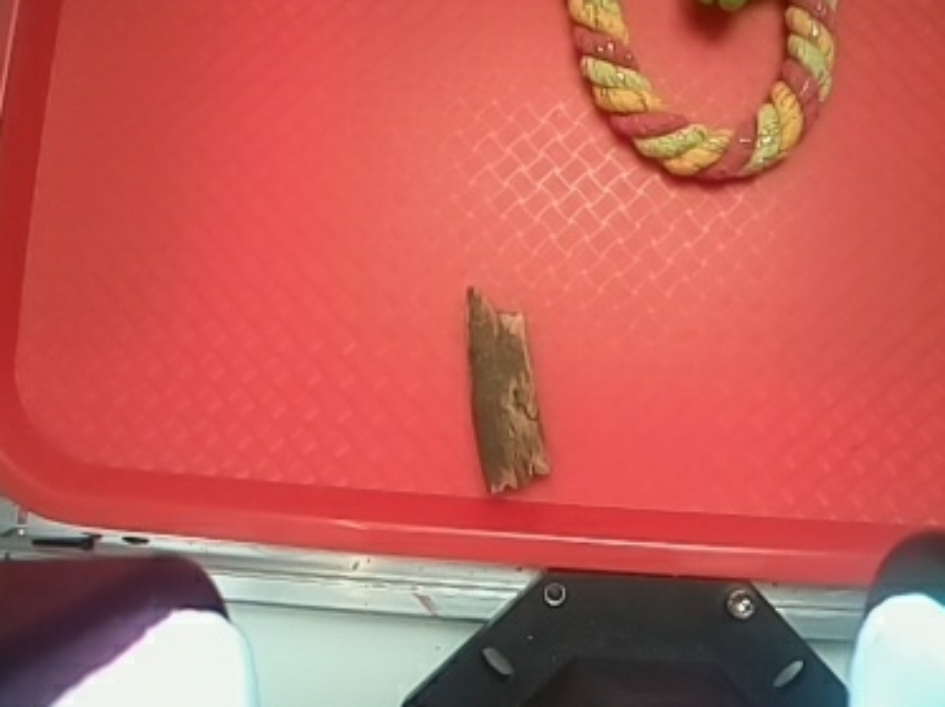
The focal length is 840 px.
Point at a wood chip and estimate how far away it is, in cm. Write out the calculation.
Pixel: (507, 396)
Opposite edges: (487, 300), (518, 487)
Apparent span = sqrt((518 - 487)^2 + (487 - 300)^2) = 190 px
Actual span ≈ 6.1 cm
Distance = focal length * actual span / apparent span = 840 * 6.1 / 190 = 27.0 cm
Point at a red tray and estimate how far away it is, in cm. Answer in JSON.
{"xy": [3, 150], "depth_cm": 29.1}
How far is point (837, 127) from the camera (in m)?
0.290
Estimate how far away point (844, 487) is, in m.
0.278
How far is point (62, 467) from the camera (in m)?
0.287
